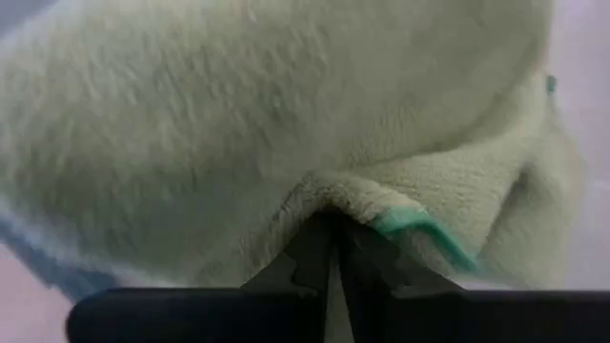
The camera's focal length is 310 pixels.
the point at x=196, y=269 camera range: 109mm
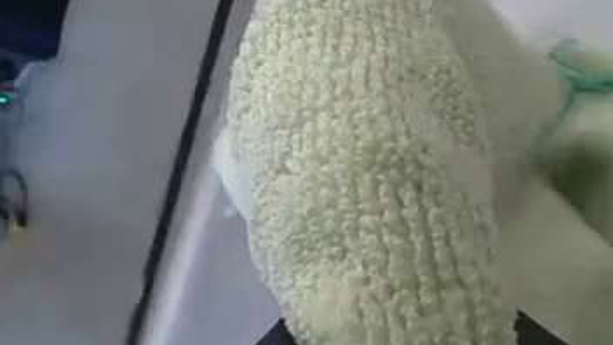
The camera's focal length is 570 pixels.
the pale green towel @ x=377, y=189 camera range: 77mm
